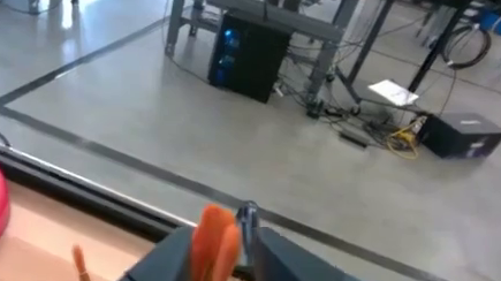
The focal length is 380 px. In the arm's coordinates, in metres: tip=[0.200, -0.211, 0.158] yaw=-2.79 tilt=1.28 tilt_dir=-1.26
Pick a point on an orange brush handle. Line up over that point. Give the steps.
Orange brush handle: pixel (207, 263)
Where the gripper would land: (230, 248)
Gap right in the picture ~ -0.006 m
Gap up in the picture ~ -0.002 m
Picture right, in the arm's axes = (cos(yaw), sin(yaw)) = (cos(-2.79), sin(-2.79)) = (-0.939, -0.344)
Picture up, in the arm's axes = (-sin(yaw), cos(yaw)) = (0.344, -0.939)
Move = gap right * picture right + gap up * picture up = -0.006 * (-0.939, -0.344) + (-0.002) * (0.344, -0.939) = (0.005, 0.004) m
Target = tip + move = (0.200, -0.211) + (0.005, 0.004) = (0.205, -0.207) m
Distance to move = sqrt(0.005**2 + 0.004**2) = 0.006 m
Lined up already (within 0.02 m)? 0.006 < 0.02, so yes
